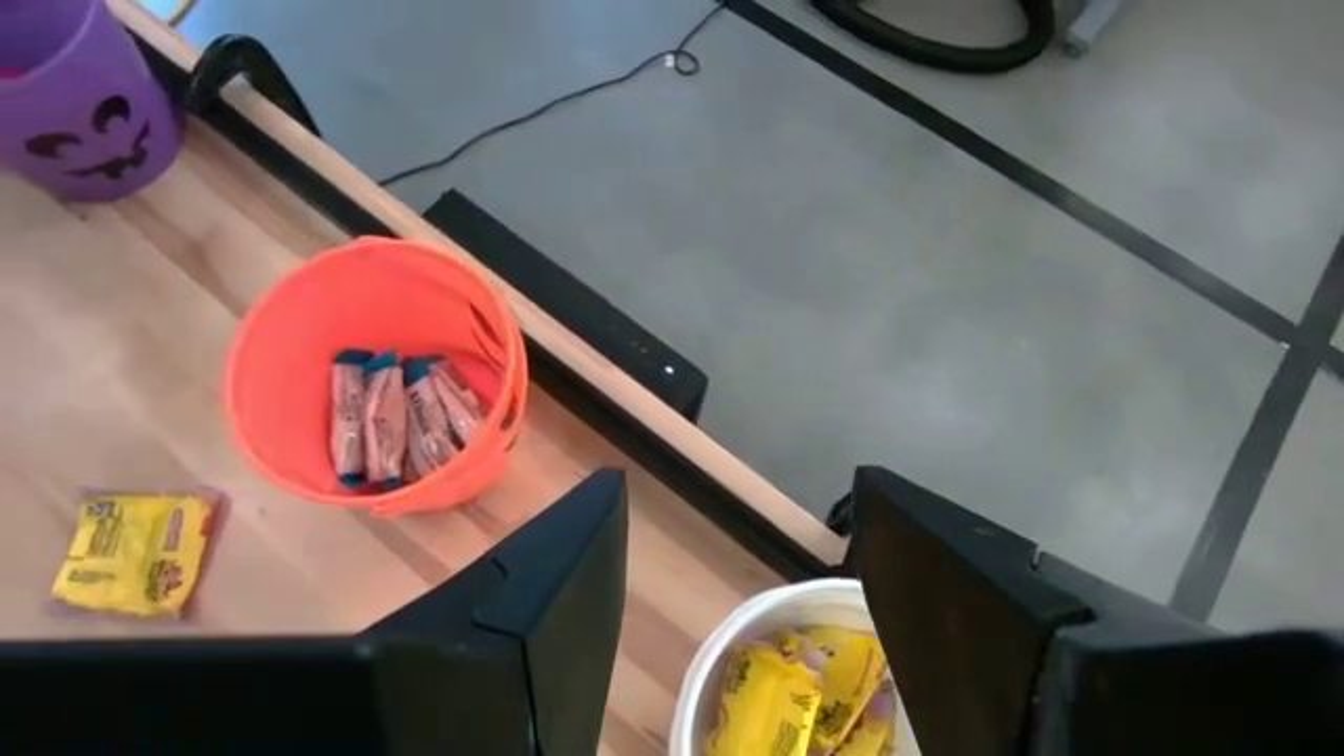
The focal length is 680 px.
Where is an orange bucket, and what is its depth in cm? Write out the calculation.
Location: (385, 295)
Opposite edges: (351, 504), (405, 243)
Size in the image = sqrt((405 - 351)**2 + (504 - 243)**2) = 267 px
Physical size ~ 15.7 cm
Distance from the camera = focal length * physical size / size in the image = 680 * 15.7 / 267 = 40.0 cm
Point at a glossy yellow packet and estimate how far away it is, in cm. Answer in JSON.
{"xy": [847, 647], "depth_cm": 36.7}
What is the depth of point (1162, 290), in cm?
155.1
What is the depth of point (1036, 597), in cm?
6.5
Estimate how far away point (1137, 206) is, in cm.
164.1
